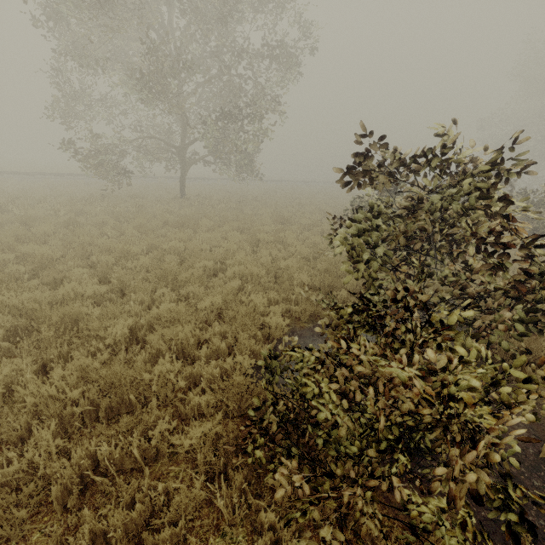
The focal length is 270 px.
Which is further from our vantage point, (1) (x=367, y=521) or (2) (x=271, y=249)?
(2) (x=271, y=249)

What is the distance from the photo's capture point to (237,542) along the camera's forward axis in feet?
8.00

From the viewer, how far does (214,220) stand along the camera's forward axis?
12.9 meters

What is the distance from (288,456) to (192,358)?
239 centimetres

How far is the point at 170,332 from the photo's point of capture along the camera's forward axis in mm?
4504

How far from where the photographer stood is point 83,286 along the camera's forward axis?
19.1 feet

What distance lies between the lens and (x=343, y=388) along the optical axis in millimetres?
2102

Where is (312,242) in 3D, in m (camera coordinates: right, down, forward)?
(1.59, -1.21, 10.91)

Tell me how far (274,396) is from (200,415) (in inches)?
59.1

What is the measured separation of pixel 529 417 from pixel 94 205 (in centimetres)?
1606

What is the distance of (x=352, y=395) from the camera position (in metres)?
2.08

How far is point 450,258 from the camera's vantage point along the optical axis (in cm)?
471

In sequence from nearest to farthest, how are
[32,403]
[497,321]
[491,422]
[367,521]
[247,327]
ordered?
[491,422], [367,521], [32,403], [497,321], [247,327]

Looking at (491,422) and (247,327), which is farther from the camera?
(247,327)

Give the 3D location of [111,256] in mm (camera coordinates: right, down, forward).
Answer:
(-4650, -456, 7895)

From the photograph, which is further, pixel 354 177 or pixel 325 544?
pixel 354 177

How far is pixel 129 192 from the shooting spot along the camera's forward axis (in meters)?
19.7

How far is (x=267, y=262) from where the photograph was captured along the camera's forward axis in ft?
26.1

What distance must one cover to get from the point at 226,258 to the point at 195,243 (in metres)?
1.92

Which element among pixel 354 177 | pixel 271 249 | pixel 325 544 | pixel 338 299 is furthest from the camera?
pixel 271 249

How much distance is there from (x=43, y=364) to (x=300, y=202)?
19.0m

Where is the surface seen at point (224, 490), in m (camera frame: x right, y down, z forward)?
(-0.41, 1.84, 2.30)
